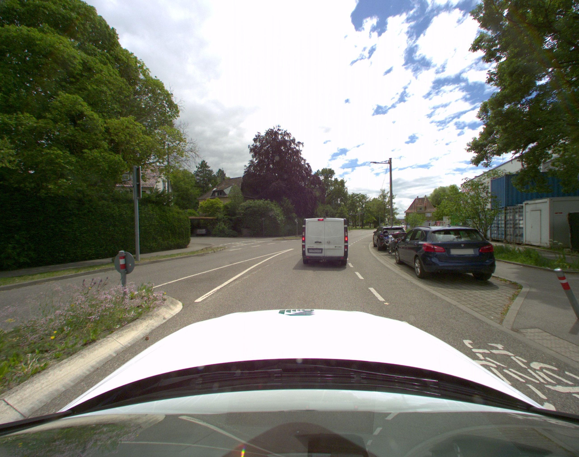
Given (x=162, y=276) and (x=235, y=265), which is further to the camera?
(x=235, y=265)

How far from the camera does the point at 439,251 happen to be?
5.92 m

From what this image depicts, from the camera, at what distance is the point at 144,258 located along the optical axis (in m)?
11.3

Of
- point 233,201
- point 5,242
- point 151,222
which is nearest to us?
point 5,242

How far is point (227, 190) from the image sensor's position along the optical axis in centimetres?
4095

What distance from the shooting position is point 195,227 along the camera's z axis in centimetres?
3512

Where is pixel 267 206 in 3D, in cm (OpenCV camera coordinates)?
(-392, -302, 3268)

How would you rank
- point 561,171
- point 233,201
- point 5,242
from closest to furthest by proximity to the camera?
point 561,171, point 5,242, point 233,201

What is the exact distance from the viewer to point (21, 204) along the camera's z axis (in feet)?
30.1

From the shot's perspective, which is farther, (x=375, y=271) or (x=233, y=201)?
(x=233, y=201)

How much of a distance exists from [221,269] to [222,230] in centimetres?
2467

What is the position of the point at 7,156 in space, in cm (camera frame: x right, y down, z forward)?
(-813, -199, 617)

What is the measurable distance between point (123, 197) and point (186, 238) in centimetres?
514

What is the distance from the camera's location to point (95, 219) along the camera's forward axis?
38.2 ft

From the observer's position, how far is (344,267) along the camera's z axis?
332 inches

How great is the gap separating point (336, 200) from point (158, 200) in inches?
2124

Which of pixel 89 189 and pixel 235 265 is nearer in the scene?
pixel 235 265

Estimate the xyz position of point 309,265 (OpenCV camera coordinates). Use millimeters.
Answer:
(626, 1523, 8759)

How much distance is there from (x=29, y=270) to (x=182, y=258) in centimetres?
564

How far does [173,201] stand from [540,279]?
19565mm

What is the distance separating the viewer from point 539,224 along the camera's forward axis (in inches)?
521

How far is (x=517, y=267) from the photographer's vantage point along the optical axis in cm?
736

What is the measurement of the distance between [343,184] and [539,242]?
55132 millimetres
